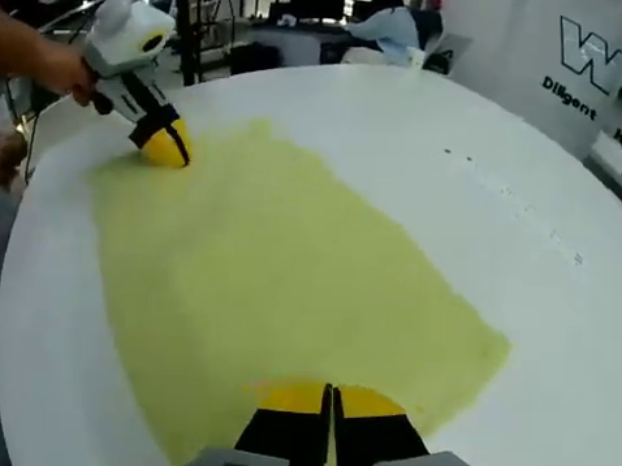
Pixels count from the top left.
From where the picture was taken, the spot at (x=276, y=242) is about 20 centimeters away.
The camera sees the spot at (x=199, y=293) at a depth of 17 centimeters.
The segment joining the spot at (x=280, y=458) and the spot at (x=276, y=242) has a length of 16 centimeters.
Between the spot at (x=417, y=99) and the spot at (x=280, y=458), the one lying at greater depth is the spot at (x=417, y=99).
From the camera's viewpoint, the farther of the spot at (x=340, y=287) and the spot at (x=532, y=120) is the spot at (x=532, y=120).
